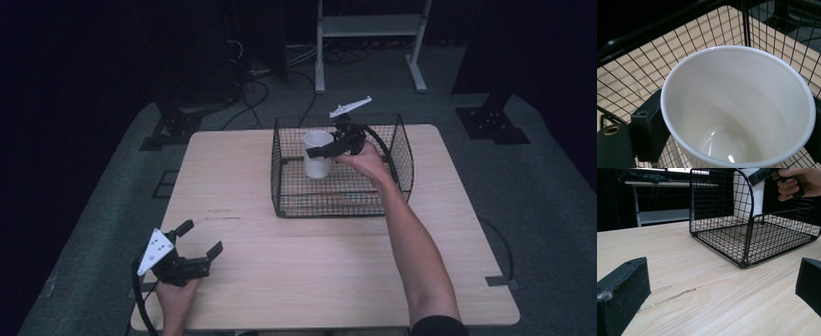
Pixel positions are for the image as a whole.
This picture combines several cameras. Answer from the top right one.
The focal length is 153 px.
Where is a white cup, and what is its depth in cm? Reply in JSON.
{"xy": [738, 105], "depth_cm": 11.4}
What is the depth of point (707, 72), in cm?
8.8
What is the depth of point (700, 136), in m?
0.122
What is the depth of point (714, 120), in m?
0.130
